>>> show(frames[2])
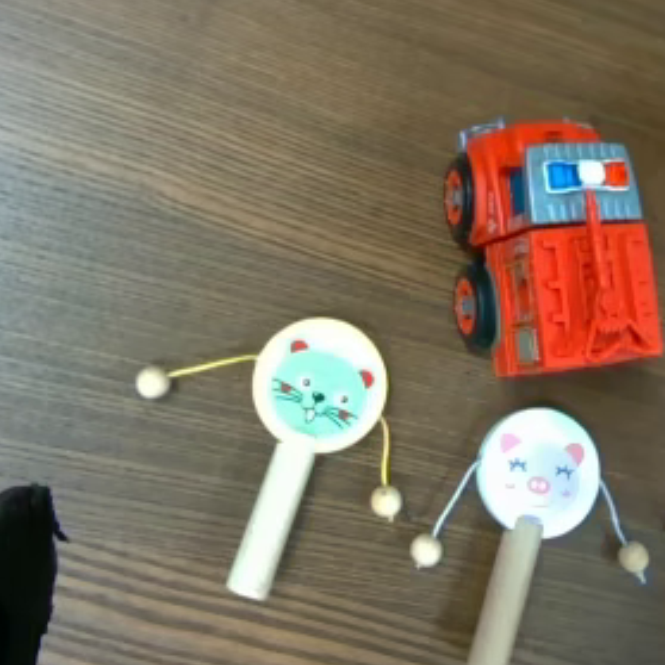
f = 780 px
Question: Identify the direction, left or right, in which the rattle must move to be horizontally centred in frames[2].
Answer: left

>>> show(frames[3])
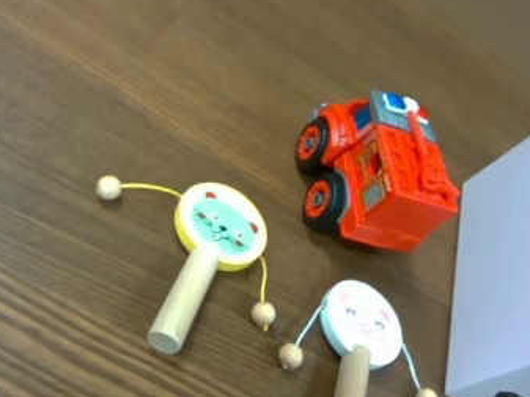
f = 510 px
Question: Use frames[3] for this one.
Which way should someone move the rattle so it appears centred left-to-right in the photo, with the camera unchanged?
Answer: left

